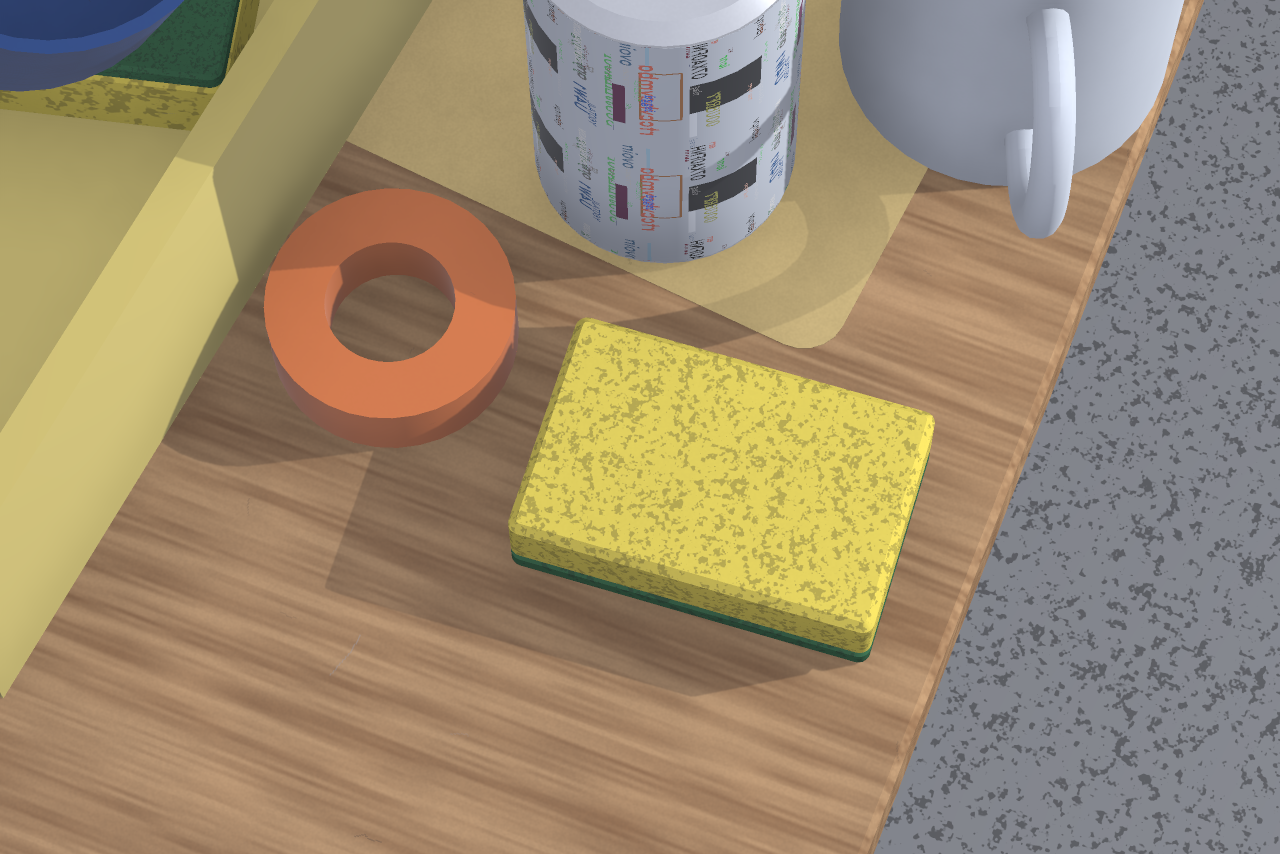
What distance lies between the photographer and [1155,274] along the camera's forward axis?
1.841 meters

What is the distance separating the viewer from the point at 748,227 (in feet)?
3.062

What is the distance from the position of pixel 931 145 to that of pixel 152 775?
247 millimetres

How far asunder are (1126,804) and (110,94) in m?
0.915

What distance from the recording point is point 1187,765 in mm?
1746

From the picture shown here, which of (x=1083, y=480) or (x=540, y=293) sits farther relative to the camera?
(x=1083, y=480)

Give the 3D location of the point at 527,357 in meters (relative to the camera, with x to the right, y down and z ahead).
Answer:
(-0.028, -0.017, 0.931)

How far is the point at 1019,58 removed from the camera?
2.902 ft

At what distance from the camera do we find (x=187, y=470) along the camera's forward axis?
92.0 centimetres

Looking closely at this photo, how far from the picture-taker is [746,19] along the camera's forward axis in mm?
832

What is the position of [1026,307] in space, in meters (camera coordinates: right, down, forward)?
(0.096, -0.030, 0.935)

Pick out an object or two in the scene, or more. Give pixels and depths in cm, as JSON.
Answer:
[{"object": "sponge", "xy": [721, 489], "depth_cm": 89.1}]

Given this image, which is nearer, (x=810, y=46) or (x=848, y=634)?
(x=848, y=634)

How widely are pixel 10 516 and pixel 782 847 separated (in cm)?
19.6

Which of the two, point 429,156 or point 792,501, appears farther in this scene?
point 429,156

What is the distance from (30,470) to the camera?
2.768 ft

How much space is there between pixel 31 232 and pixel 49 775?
0.464 ft

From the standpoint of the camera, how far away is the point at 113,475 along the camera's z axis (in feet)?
2.953
